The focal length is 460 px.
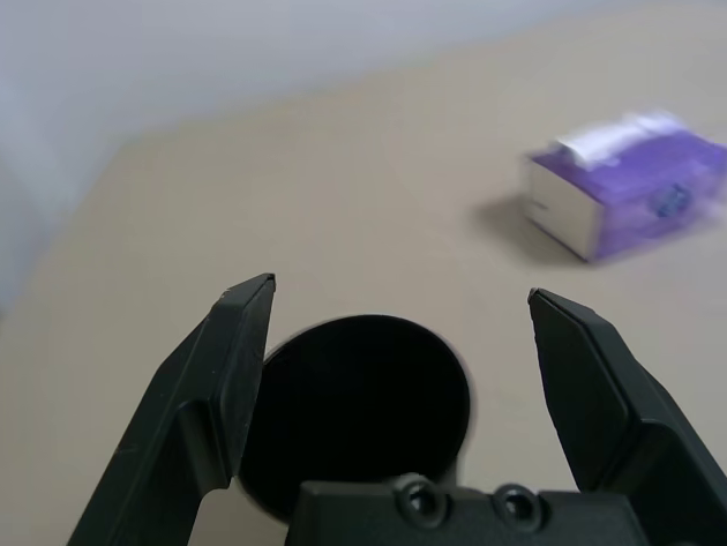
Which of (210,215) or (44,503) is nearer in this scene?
(44,503)

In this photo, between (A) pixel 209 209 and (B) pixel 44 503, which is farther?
(A) pixel 209 209

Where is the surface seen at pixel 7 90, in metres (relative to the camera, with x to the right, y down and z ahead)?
(-0.664, -0.340, 0.839)

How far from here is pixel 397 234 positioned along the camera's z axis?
1.452 feet

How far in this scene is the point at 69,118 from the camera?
0.884 meters

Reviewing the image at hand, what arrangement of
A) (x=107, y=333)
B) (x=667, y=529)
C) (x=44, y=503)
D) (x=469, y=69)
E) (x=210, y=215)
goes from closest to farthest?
(x=667, y=529), (x=44, y=503), (x=107, y=333), (x=210, y=215), (x=469, y=69)

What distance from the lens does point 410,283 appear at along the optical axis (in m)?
0.385

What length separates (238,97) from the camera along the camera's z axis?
3.032 feet

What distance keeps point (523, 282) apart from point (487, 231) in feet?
0.250

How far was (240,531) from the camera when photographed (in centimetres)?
25.0

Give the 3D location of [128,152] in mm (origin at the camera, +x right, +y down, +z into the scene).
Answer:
(-425, -217, 816)

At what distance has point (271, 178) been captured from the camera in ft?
1.981

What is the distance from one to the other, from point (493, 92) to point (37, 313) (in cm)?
65.7

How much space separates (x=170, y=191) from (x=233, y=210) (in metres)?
0.152

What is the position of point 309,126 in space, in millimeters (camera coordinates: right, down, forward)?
(-87, -236, 732)

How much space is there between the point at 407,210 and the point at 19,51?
0.819m

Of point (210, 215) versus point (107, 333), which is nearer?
point (107, 333)

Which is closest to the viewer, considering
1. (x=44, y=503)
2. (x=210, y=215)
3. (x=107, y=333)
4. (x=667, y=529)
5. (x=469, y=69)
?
(x=667, y=529)

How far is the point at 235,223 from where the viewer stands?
1.731 ft

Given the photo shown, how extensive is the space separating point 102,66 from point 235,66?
9.66 inches

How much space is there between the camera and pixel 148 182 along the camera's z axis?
684 mm

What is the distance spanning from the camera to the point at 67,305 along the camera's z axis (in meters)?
0.466

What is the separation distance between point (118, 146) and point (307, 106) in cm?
42.3
